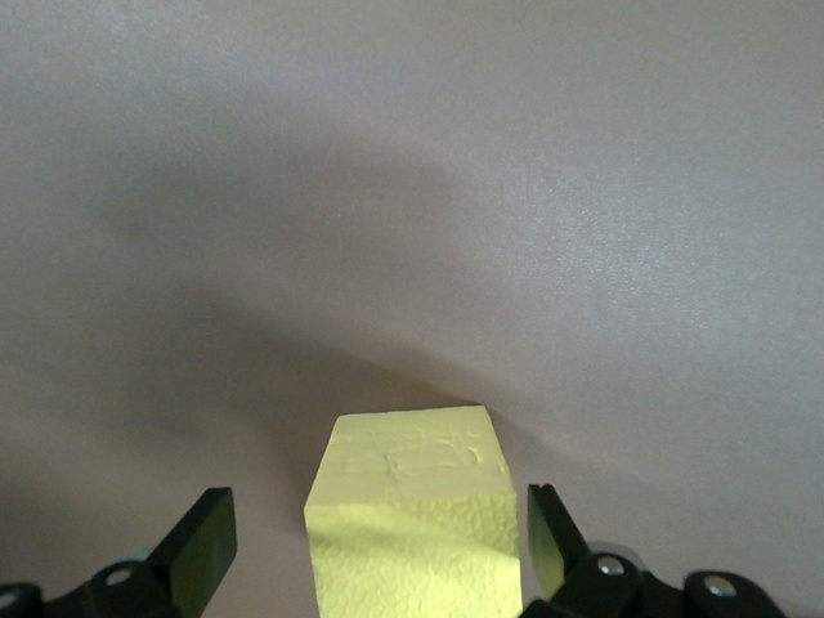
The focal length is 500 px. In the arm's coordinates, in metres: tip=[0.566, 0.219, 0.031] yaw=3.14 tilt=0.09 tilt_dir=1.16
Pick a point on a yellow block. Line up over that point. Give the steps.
Yellow block: at (410, 511)
Spot straight below the gripper: (382, 492)
Gap right in the picture ~ 0.010 m
Gap up in the picture ~ 0.010 m (measured parallel to the ground, though from here the point appears below the landing spot)
Picture right, in the arm's axes = (cos(yaw), sin(yaw)) = (cos(3.14), sin(3.14)) = (-1.000, 0.002)
Picture up, in the arm's axes = (-sin(yaw), cos(yaw)) = (-0.002, -1.000)
Move = gap right * picture right + gap up * picture up = 0.010 * (-1.000, 0.002) + 0.010 * (-0.002, -1.000) = (-0.010, -0.010) m
New position = tip + move = (0.566, 0.219) + (-0.010, -0.010) = (0.556, 0.209) m
Length of the move = sqrt((-0.010)**2 + (-0.010)**2) = 0.014 m
Already lined up (within 0.02 m)? 0.014 < 0.02, so yes
